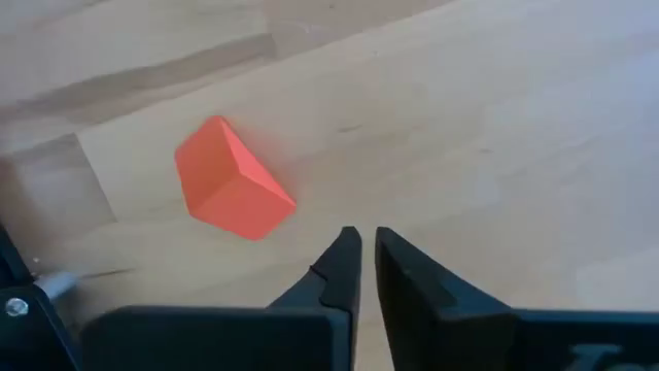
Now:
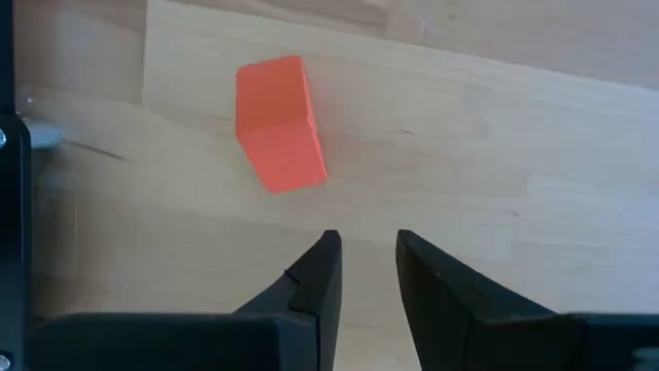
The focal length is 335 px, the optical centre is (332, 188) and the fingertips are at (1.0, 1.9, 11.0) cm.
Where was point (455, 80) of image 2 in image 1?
[365, 60]
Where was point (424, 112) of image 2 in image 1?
[354, 103]
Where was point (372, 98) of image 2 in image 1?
[300, 115]
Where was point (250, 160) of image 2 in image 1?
[215, 228]
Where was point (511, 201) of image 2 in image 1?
[477, 139]
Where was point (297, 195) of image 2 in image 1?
[280, 231]
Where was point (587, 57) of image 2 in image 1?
out of view
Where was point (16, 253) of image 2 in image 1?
out of view
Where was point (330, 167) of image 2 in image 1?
[295, 194]
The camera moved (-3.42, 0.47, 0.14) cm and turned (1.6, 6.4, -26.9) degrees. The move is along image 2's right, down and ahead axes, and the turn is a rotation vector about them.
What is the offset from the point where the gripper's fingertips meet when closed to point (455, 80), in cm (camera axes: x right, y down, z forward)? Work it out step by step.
In image 1: (365, 60)
Lens distortion: small
Without the rotation = (365, 60) rotated by (-1.6, -6.4, 26.9) degrees = (380, 91)
Disparity in x = 380 − 455 = -75 px
Pixels from centre = 380 − 332 = 48 px
Depth = (focal length × move right − pixels from centre × move ahead) ÷ disparity = (335 × (-3.42) − 48 × 0.14) ÷ (-75) = (-1145.7 − 6.72) ÷ (-75) = -1152.42 ÷ (-75) = 15.4 cm
Right of the camera = (x − centre x) × depth ÷ focal length = (455 − 332) × 15.4 ÷ 335 = 5.7 cm
Down from the camera = (y − centre y) × depth ÷ focal length = (80 − 188) × 15.4 ÷ 335 = -5.0 cm
Offset = (right, down, depth) − fingertips = (5.7, -5.0, 15.4) − (1.0, 1.9, 11.0) = (4.7, -6.9, 4.4) cm
Would closing now pinch that exact spot? no
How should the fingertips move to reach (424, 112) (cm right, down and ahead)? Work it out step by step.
In image 1: (354, 103)
Lens distortion: small
Without the rotation = (354, 103) rotated by (-1.6, -6.4, 26.9) degrees = (351, 123)
Disparity in x = 351 − 424 = -73 px
Pixels from centre = 351 − 332 = 19 px
Depth = (focal length × move right − pixels from centre × move ahead) ÷ disparity = (335 × (-3.42) − 19 × 0.14) ÷ (-73) = (-1145.7 − 2.66) ÷ (-73) = -1148.36 ÷ (-73) = 15.7 cm
Right of the camera = (x − centre x) × depth ÷ focal length = (424 − 332) × 15.7 ÷ 335 = 4.3 cm
Down from the camera = (y − centre y) × depth ÷ focal length = (112 − 188) × 15.7 ÷ 335 = -3.6 cm
Offset = (right, down, depth) − fingertips = (4.3, -3.6, 15.7) − (1.0, 1.9, 11.0) = (3.3, -5.5, 4.7) cm
Would closing now pinch that exact spot? no
